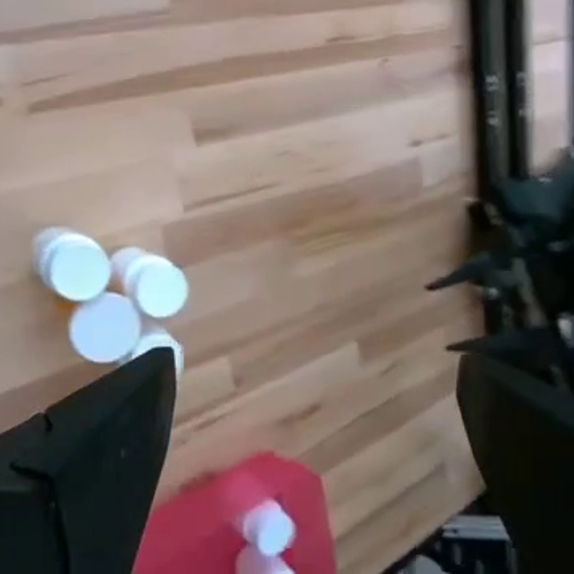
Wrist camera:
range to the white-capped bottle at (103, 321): 13.1 inches
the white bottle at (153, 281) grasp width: 1.3 inches
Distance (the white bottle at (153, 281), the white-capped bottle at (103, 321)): 1.6 inches
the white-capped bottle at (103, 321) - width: 1.7 inches
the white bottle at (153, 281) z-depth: 13.4 inches
